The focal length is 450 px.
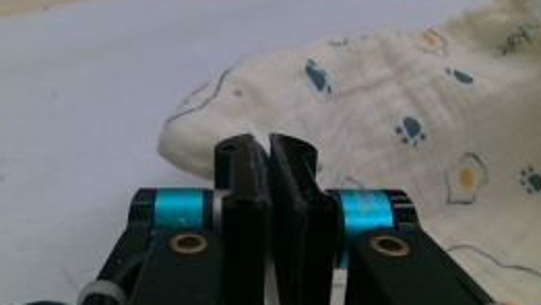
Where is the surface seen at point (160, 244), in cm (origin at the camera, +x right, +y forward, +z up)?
(-1.7, 6.9, -1.4)

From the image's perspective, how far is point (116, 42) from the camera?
282 millimetres

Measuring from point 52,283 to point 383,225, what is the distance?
13.3cm

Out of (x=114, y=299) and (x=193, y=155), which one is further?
(x=193, y=155)

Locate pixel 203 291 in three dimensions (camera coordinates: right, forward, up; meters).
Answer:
(-0.009, 0.060, -0.019)

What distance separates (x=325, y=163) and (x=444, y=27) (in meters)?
0.13

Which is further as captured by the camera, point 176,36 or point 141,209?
point 176,36

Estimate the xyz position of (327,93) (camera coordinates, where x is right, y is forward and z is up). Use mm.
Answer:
(23, 191, 24)

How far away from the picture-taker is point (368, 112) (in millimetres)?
200

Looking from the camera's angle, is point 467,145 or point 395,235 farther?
point 467,145

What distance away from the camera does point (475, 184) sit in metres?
0.23

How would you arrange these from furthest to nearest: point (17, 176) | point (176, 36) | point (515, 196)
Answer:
point (176, 36) > point (515, 196) > point (17, 176)

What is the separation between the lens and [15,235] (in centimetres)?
17.0

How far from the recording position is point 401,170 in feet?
0.68

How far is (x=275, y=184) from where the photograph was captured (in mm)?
97

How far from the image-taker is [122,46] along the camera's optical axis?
0.918 feet

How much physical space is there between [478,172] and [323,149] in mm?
99

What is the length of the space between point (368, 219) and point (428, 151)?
142 millimetres

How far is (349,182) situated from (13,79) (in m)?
0.19

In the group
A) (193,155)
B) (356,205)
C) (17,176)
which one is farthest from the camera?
(17,176)

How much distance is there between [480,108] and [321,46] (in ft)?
0.28

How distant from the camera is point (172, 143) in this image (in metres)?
0.15

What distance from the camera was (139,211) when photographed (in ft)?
0.27
